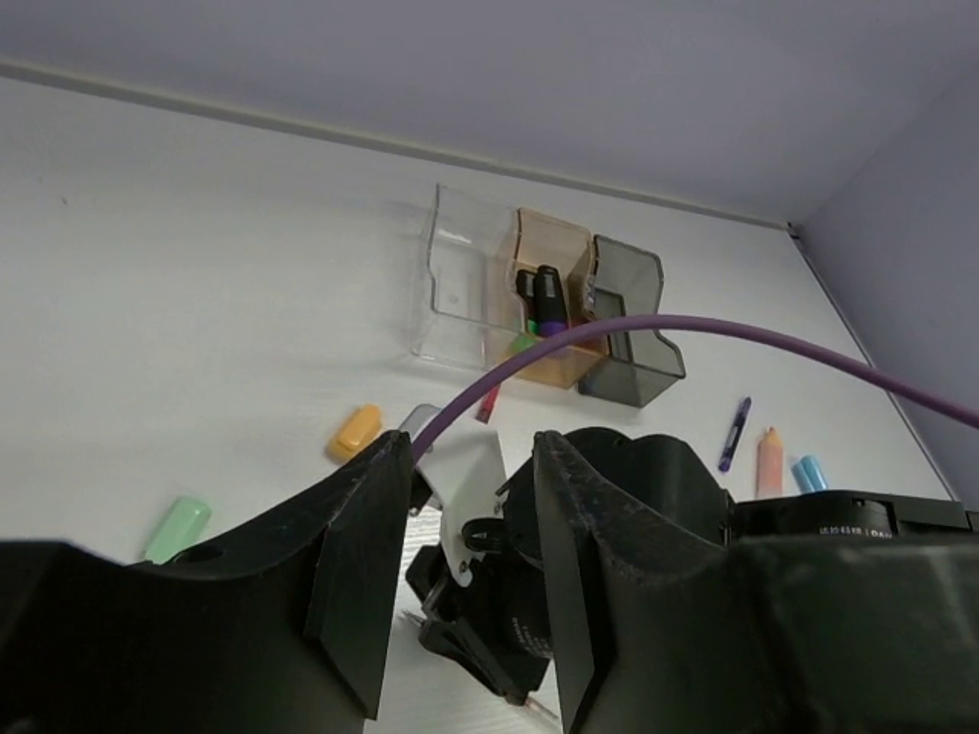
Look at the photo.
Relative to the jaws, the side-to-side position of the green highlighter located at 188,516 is 0.178 m to the left.
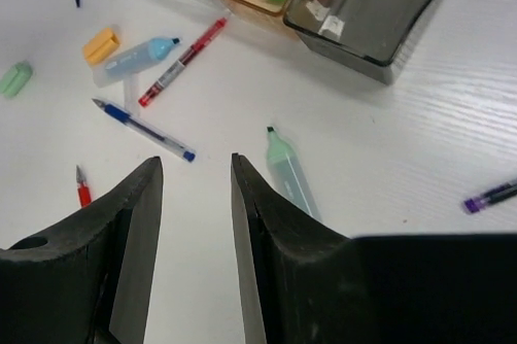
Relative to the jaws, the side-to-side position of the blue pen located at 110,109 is 0.094 m to the left.
